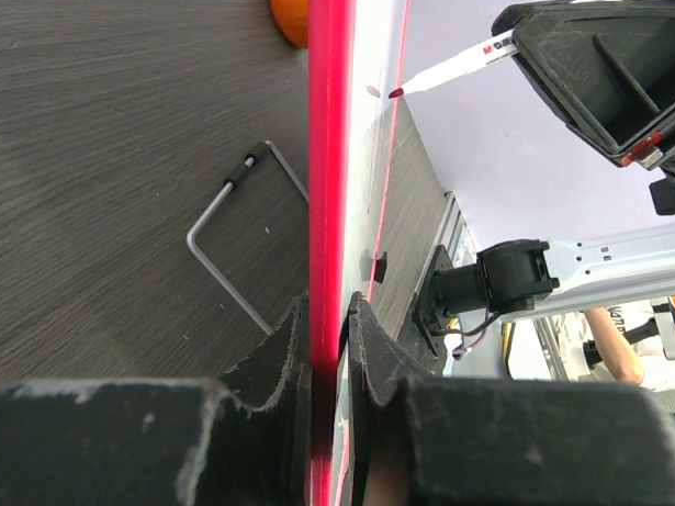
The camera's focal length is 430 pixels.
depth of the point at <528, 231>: 82.9 cm
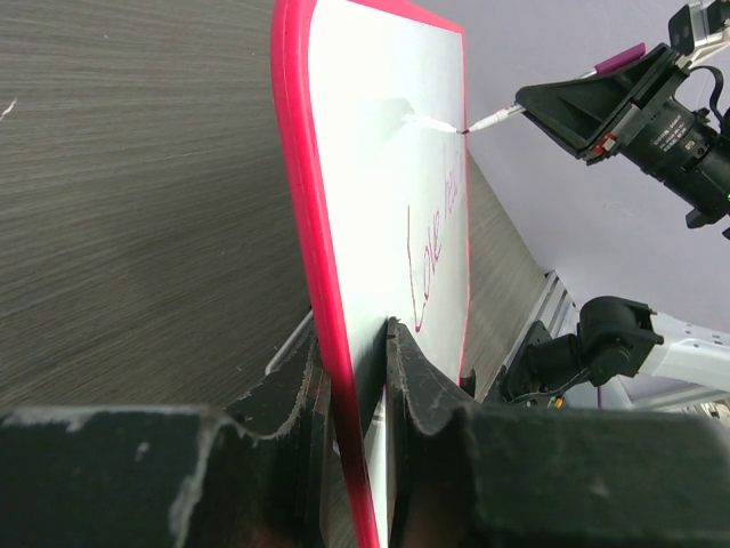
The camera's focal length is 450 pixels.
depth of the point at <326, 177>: 9.4 cm
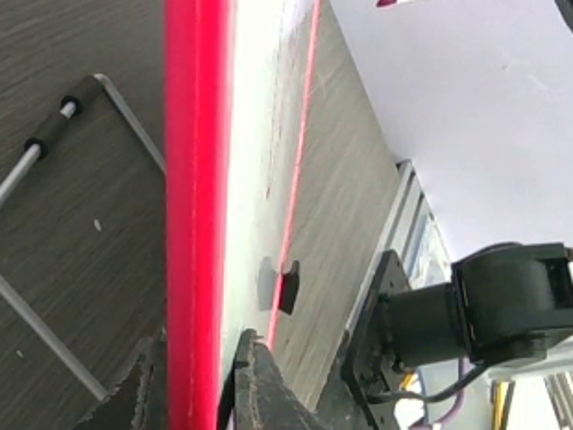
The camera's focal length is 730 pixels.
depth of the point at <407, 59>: 81.0 cm
